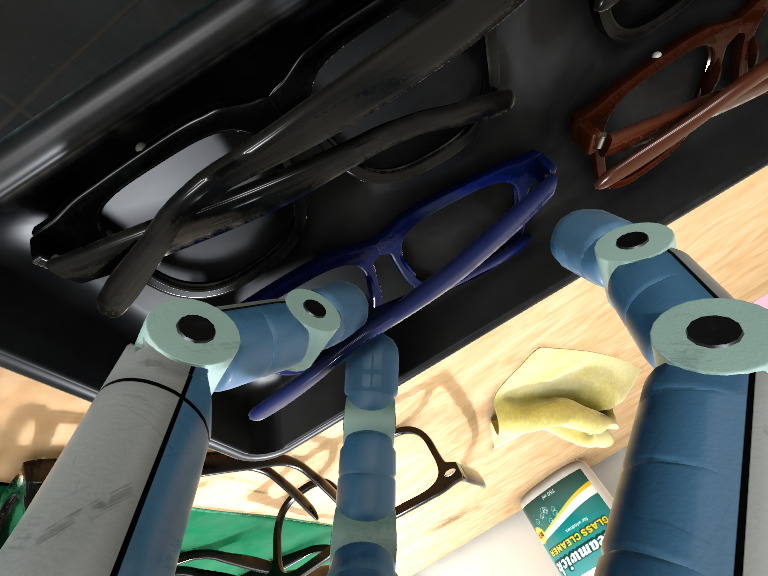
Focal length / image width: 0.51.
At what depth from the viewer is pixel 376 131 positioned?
0.097 m

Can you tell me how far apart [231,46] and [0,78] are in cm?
86.2

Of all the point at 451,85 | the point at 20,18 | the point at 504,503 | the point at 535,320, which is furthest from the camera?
the point at 20,18

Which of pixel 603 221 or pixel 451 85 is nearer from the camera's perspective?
pixel 603 221

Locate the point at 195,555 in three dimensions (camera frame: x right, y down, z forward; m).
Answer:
(-0.128, 0.182, 0.273)

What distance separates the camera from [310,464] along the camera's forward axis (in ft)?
0.857

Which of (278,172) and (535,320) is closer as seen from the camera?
(278,172)

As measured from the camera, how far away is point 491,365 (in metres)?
0.263

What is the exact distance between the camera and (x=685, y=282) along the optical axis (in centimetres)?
7.6

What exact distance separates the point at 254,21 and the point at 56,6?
81.2cm

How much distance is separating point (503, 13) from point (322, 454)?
9.70 inches

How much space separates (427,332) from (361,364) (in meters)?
0.059

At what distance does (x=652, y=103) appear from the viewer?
0.529 feet

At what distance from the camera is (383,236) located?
5.85 inches

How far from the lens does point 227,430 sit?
166 mm

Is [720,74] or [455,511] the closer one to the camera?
[720,74]

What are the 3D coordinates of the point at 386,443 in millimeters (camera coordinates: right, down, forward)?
(1, 48, 124)

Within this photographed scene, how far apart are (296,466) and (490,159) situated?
0.186 meters

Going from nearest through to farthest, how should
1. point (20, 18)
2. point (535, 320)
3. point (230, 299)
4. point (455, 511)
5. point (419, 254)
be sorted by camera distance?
point (230, 299) → point (419, 254) → point (535, 320) → point (455, 511) → point (20, 18)

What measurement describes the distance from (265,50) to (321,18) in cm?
1.6

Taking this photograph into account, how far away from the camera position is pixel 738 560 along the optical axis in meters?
0.043

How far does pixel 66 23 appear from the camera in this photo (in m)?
0.630

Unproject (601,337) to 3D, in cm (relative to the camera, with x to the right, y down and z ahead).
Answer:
(16.1, 3.7, 29.8)
